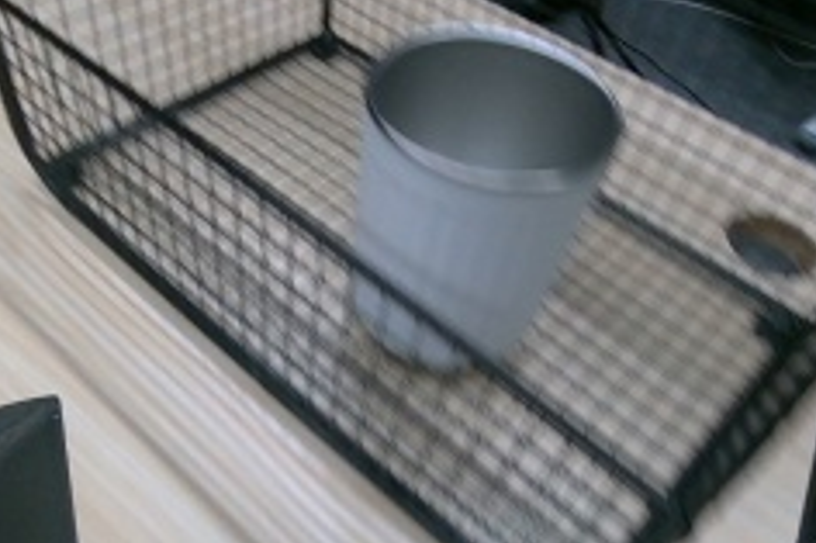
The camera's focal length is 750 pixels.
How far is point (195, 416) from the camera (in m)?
0.294
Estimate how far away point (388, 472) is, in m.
0.281
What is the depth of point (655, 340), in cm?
33.4
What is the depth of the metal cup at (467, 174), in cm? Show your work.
Physical size ≈ 7.5 cm
Edge pixels: (366, 128), (576, 225)
Apparent size = √((576 - 366)² + (225 - 128)²) = 231 px
Depth = focal length × physical size / apparent size = 750 × 7.5 / 231 = 24.4 cm
